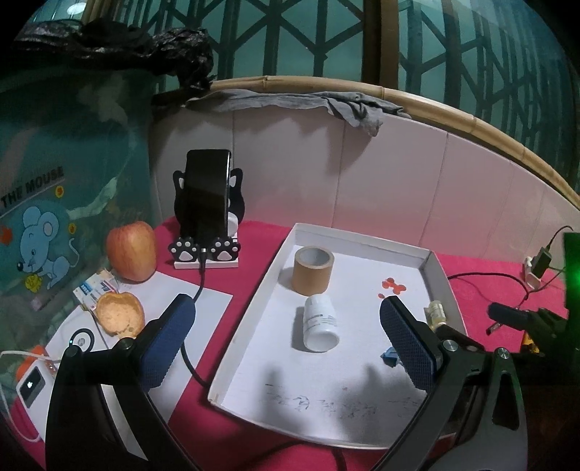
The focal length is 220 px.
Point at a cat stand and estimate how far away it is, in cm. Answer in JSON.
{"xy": [227, 249], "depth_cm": 31.3}
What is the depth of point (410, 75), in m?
0.43
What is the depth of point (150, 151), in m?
0.40
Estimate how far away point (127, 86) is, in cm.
23.6
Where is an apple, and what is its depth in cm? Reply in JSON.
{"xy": [131, 252], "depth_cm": 24.2}
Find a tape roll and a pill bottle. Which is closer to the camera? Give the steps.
Tape roll: at (313, 270), depth ≈ 26.6 cm
Pill bottle: at (321, 324), depth ≈ 20.4 cm
Compare the depths: 20.4 < 26.6
Answer: pill bottle
